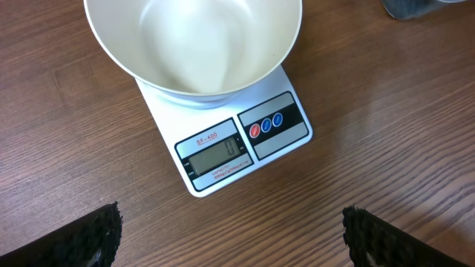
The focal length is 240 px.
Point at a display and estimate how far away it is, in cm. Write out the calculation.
Pixel: (223, 151)
Endpoints: (192, 167), (236, 145)
Apparent span = √((236 − 192)² + (167 − 145)²) = 49 px
Physical span ≈ 5.1 cm
Distance from the camera = focal length × physical span / apparent span = 240 × 5.1 / 49 = 25.0 cm
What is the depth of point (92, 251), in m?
0.08
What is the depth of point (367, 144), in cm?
30.0
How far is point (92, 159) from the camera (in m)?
0.25
